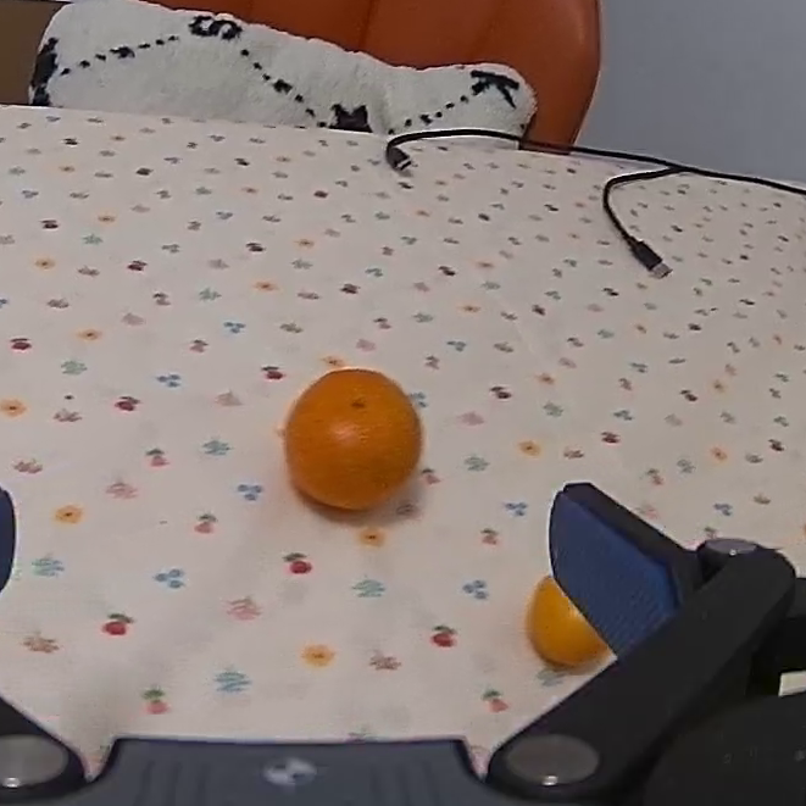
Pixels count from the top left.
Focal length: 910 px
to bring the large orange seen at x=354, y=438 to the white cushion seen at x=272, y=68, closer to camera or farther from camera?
farther
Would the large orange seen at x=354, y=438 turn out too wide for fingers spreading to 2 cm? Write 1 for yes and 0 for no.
1
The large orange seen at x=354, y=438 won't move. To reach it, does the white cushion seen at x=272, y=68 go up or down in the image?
down
